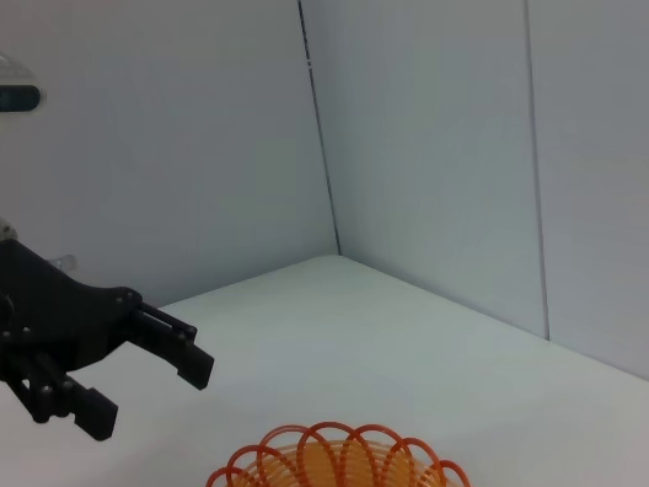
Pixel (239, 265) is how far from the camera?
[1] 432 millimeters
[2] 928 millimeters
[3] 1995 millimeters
[2] 928 millimeters
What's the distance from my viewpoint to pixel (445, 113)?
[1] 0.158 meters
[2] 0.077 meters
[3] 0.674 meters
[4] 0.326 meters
[3] 0.674 meters
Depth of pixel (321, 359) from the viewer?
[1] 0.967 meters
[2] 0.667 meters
[2] 0.667 meters
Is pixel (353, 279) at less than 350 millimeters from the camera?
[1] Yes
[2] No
[2] No
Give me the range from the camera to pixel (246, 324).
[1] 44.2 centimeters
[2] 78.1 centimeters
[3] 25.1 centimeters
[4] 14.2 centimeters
[2] 78.1 centimeters
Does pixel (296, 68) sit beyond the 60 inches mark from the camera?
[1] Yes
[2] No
[2] No
